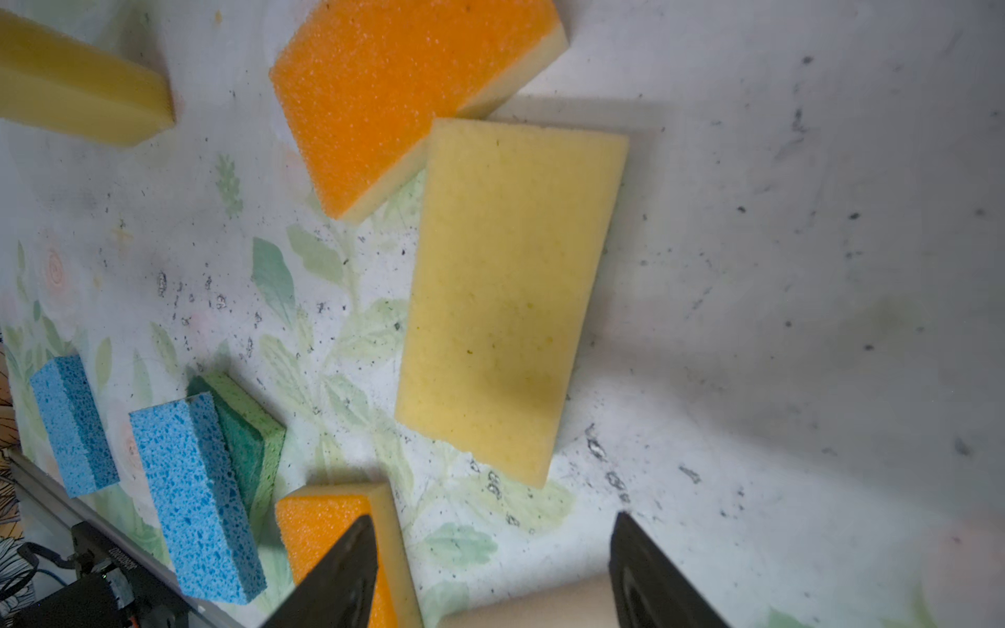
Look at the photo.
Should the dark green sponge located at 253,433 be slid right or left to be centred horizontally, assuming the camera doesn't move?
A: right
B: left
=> A
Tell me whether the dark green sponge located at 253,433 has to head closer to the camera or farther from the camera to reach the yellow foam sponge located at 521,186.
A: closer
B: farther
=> A
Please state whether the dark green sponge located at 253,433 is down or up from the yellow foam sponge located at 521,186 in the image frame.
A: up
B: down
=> B
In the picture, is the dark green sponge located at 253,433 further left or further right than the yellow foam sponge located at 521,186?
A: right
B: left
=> B
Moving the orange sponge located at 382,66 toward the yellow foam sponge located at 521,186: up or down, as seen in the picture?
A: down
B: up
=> A
